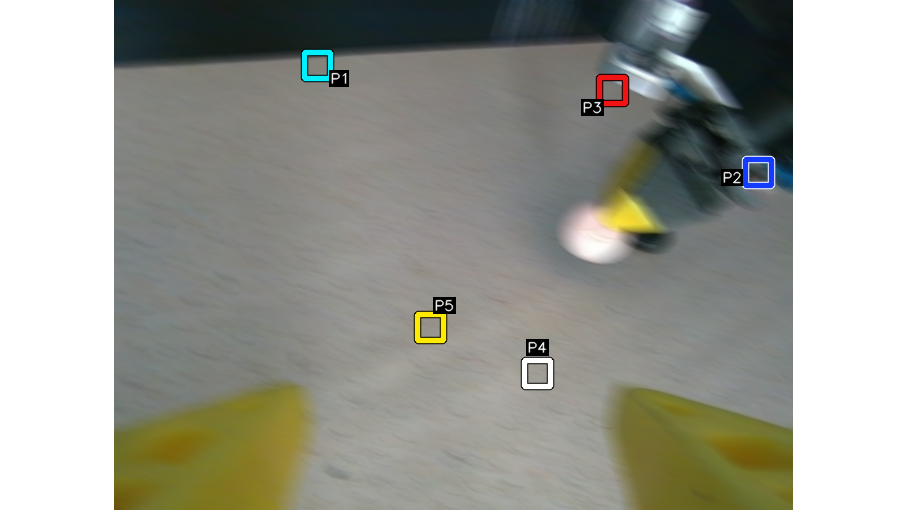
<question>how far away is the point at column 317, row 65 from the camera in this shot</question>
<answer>46.7 centimeters</answer>
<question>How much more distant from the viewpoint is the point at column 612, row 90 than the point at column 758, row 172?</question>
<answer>35.1 centimeters</answer>
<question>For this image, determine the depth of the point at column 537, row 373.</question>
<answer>30.6 centimeters</answer>
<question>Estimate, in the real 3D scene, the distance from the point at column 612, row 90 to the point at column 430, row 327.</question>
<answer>48.6 centimeters</answer>
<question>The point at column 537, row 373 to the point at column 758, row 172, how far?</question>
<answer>19.5 centimeters</answer>
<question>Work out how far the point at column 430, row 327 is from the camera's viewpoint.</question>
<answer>30.8 centimeters</answer>
